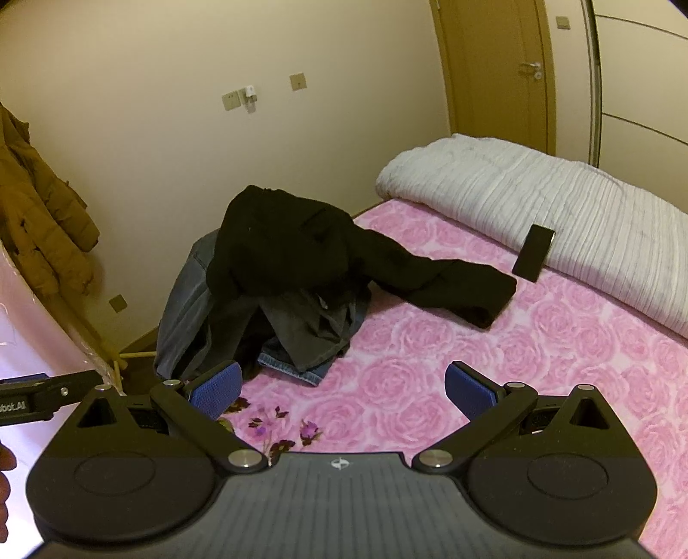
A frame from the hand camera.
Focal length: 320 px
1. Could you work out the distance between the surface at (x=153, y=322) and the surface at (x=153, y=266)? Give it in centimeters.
approximately 35.3 cm
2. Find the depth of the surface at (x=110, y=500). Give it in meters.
approximately 0.036 m
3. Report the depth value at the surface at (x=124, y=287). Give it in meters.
approximately 1.477 m
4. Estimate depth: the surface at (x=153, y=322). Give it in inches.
approximately 65.7 in
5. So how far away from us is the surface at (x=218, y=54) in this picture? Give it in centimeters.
approximately 121.3 cm
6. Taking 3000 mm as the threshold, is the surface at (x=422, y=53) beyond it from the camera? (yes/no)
no
